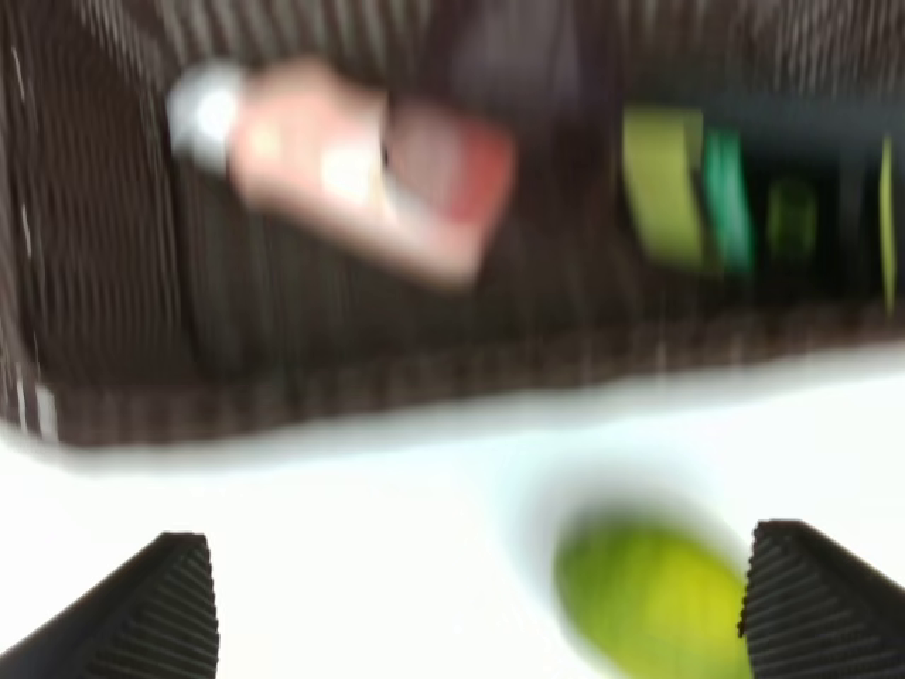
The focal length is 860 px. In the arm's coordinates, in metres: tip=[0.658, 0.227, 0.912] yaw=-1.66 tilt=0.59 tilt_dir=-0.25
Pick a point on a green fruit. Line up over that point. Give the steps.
Green fruit: pixel (651, 603)
Where the gripper would land: (419, 524)
Offset right in the picture ≈ 0.066 m
Offset up in the picture ≈ -0.022 m
Picture right, in the arm's axes = (cos(yaw), sin(yaw)) = (cos(-1.66), sin(-1.66)) = (-0.089, -0.996)
Picture up, in the arm's axes = (-sin(yaw), cos(yaw)) = (0.996, -0.089)
Move = offset right × picture right + offset up × picture up = 0.066 × (-0.089, -0.996) + (-0.022) × (0.996, -0.089) = (-0.028, -0.064) m
New position = tip + move = (0.658, 0.227) + (-0.028, -0.064) = (0.630, 0.163) m
Distance to move = √((-0.028)² + (-0.064)²) = 0.070 m
Lined up to begin with (within 0.02 m)? 0.070 ≥ 0.02, so no
